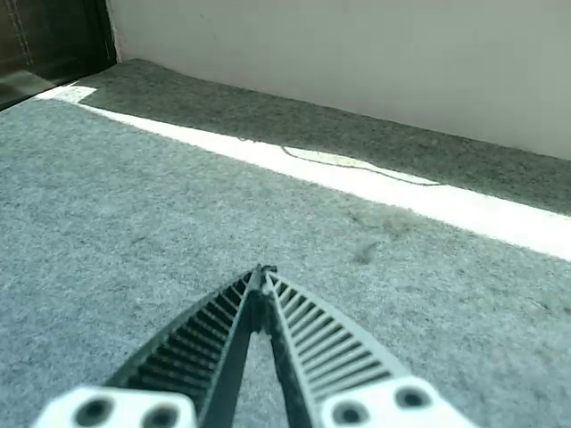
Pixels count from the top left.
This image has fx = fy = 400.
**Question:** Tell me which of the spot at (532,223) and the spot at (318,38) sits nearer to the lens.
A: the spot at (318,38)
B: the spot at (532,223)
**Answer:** B

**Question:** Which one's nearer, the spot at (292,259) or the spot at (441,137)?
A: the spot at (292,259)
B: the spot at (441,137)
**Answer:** A

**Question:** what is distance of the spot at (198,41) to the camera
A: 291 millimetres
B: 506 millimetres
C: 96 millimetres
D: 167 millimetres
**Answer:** B

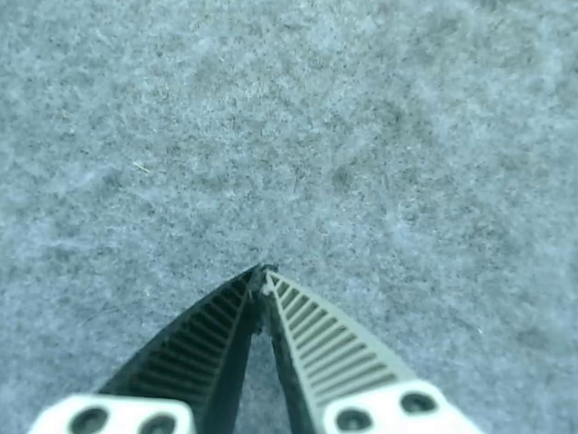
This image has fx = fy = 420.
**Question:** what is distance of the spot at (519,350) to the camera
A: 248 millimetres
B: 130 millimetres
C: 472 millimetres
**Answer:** B

